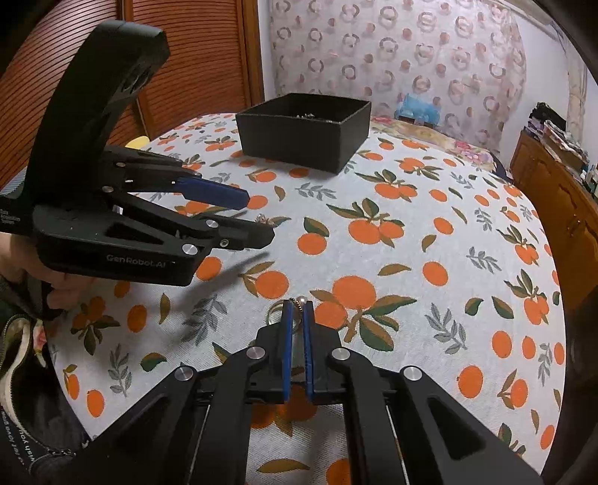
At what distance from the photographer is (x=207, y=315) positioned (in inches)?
5.25

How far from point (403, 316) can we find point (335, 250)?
0.07m

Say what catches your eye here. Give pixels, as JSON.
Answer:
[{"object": "thin hoop earring", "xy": [276, 307]}]

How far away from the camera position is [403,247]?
161 mm

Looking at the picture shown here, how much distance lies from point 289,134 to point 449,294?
0.21 m

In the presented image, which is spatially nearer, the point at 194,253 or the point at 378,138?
the point at 194,253

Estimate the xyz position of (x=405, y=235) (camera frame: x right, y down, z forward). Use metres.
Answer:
(0.085, -0.013, 0.168)

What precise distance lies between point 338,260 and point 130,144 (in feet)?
2.48

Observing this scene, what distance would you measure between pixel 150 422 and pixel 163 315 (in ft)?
0.33

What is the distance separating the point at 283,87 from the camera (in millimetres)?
1890

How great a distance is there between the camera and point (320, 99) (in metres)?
0.28

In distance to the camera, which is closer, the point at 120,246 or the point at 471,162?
the point at 120,246

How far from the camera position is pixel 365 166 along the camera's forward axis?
0.24 m

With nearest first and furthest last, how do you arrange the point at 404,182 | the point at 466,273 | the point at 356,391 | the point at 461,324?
the point at 356,391
the point at 461,324
the point at 466,273
the point at 404,182

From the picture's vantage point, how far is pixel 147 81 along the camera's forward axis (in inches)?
3.53

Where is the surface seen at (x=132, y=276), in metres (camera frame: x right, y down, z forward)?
(-0.067, 0.010, 0.076)

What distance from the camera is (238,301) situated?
139mm

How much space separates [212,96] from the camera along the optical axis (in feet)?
3.07
